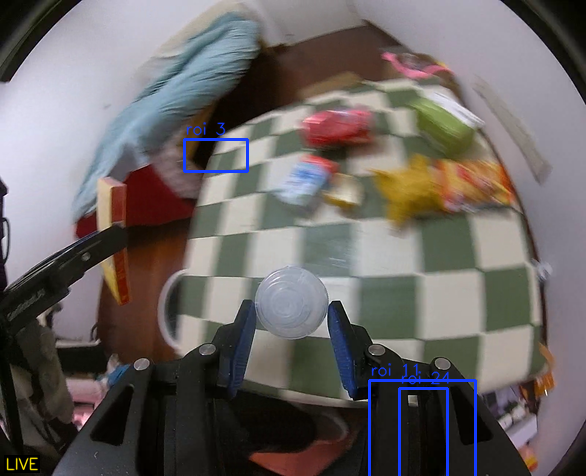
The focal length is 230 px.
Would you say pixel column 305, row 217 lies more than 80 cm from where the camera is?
no
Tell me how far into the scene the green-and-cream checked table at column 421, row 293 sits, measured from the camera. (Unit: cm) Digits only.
21.9
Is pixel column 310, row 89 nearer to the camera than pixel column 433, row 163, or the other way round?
pixel column 433, row 163
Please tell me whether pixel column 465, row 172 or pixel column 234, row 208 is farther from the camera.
pixel column 234, row 208
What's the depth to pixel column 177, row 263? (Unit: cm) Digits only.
109.4
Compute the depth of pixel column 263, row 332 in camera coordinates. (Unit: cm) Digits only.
28.8
